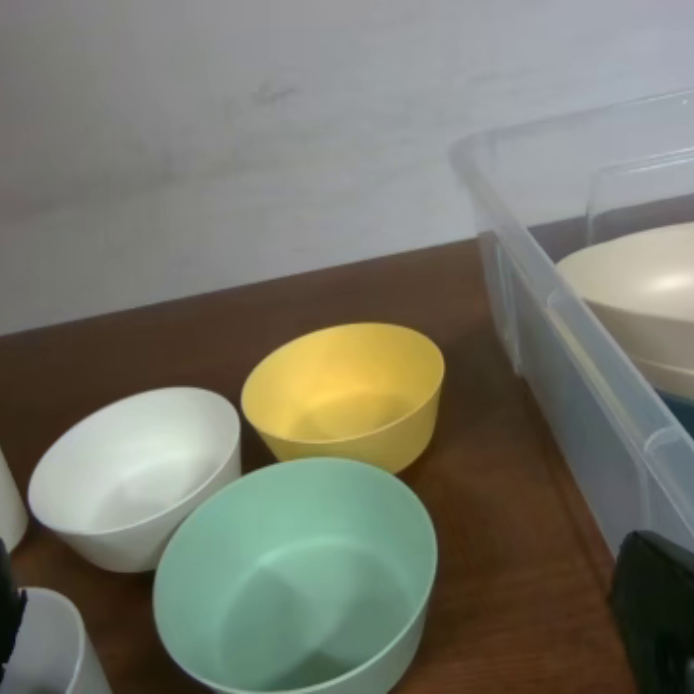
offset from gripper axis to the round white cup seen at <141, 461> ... Left by 11.3 cm, down by 16.5 cm.
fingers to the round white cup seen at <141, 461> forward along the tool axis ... 25.0 cm.
